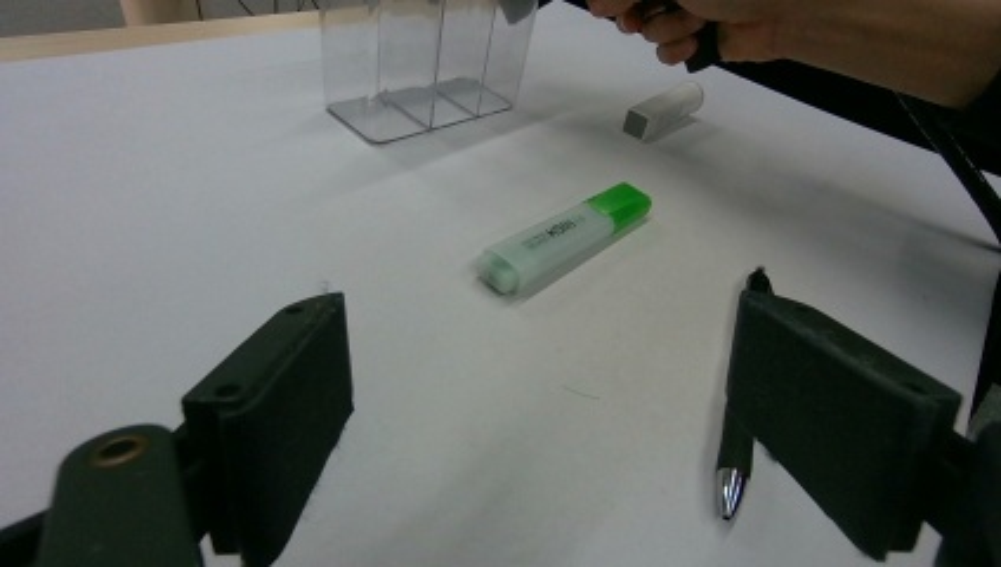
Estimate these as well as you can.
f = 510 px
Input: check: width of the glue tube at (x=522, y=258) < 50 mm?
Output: Yep
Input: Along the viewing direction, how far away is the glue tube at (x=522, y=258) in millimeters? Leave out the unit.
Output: 231
